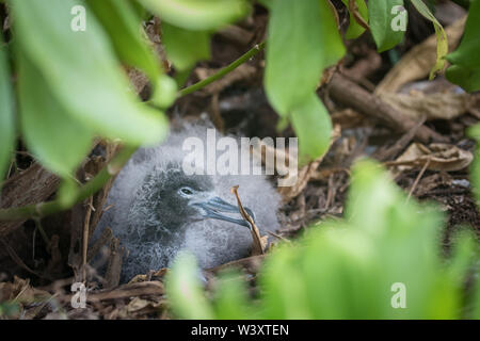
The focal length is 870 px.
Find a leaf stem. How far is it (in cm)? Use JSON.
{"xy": [222, 70], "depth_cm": 57.5}
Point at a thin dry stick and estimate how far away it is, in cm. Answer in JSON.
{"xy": [86, 236], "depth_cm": 62.7}
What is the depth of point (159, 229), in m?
0.72
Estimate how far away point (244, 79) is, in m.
0.92
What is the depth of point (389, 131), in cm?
89.4
